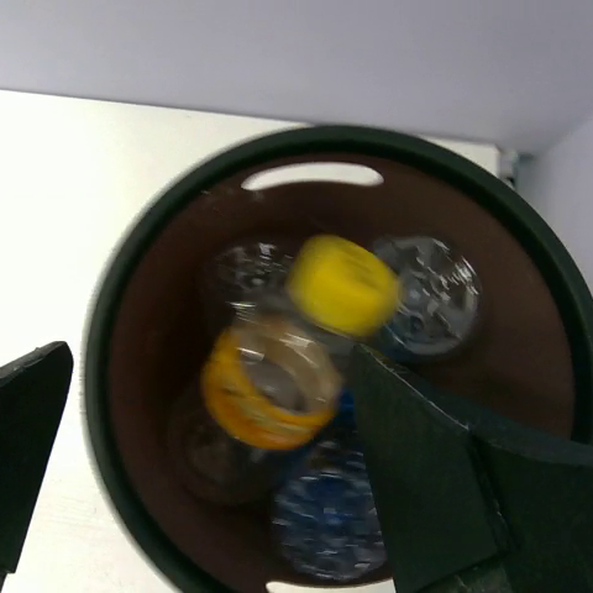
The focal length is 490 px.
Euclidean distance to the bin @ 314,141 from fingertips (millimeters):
102
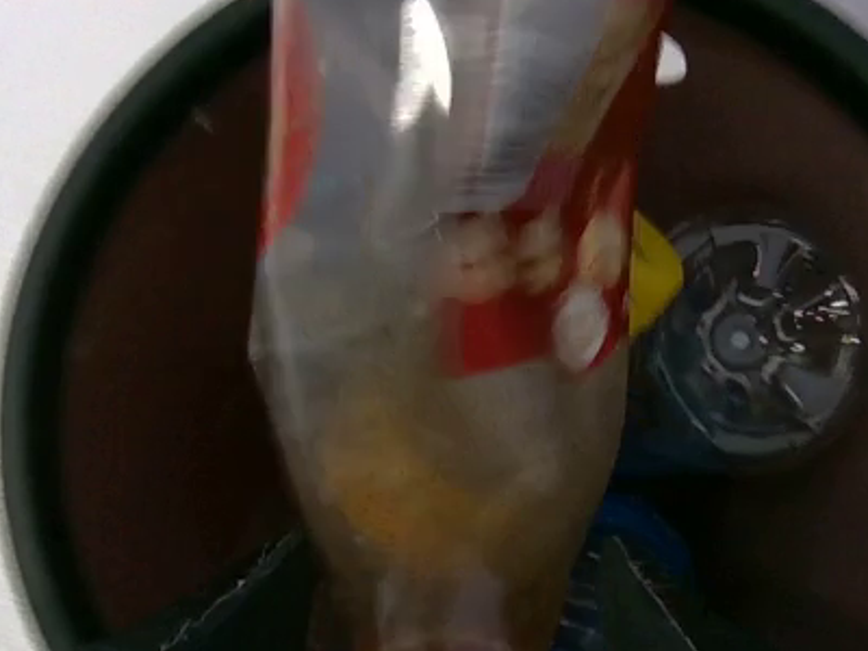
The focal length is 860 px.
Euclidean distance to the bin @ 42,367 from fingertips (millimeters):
86
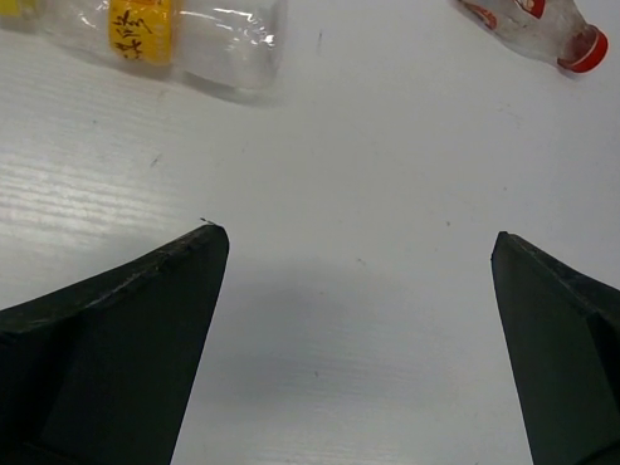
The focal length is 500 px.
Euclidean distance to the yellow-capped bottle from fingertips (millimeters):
171
